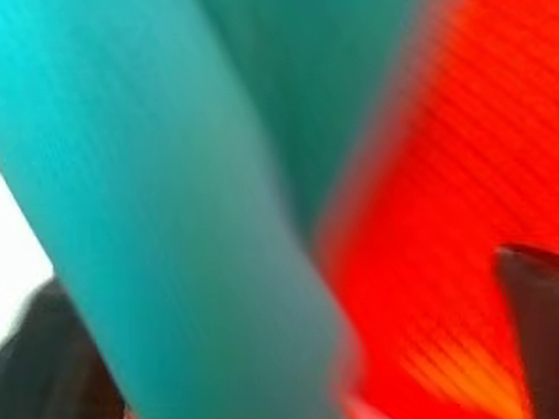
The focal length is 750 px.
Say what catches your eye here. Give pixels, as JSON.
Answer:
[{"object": "teal strap", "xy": [146, 148]}]

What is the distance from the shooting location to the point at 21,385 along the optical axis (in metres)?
0.065

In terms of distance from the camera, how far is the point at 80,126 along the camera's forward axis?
2.50 inches

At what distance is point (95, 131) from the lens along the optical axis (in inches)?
2.51

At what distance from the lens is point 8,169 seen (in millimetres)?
64

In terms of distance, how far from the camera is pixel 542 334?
3.42 inches

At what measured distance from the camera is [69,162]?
63 millimetres

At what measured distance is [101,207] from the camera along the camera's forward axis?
64mm
